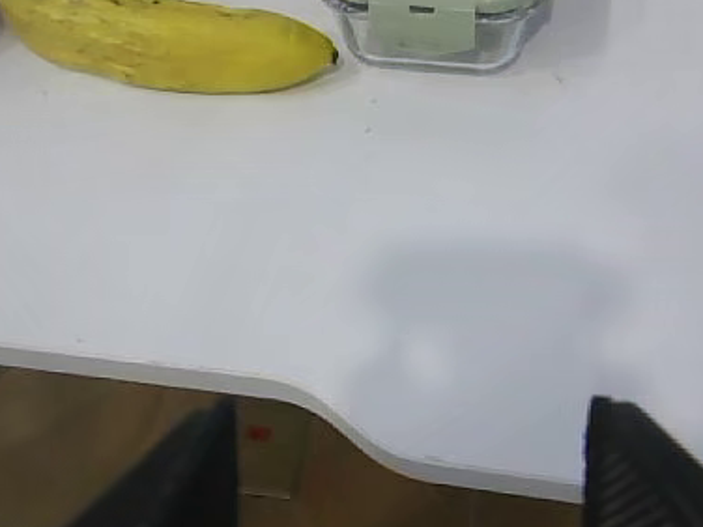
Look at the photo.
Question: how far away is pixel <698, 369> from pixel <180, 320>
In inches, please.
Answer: About 7.8 in, straight-line.

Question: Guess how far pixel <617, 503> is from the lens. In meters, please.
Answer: 0.101 m, roughly.

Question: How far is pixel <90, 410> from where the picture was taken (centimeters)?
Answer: About 127.2 cm from the camera.

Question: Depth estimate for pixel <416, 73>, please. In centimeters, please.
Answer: Around 43.5 cm.

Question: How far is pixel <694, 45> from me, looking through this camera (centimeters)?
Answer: 42.8 cm or so.

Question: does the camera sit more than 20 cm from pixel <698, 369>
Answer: yes

